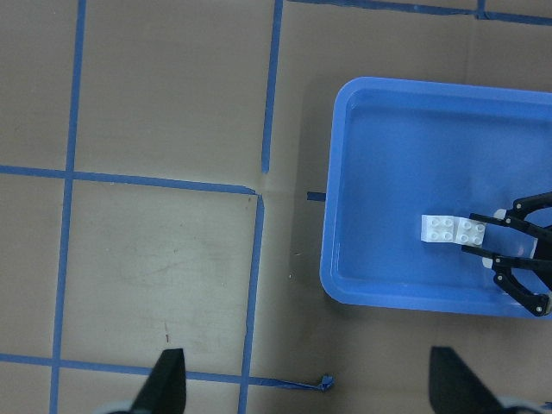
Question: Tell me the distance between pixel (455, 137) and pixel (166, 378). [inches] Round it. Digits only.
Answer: 18

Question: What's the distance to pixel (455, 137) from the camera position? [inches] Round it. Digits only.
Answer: 19

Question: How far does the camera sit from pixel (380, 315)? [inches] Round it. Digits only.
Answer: 20

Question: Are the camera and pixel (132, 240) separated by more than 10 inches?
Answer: yep

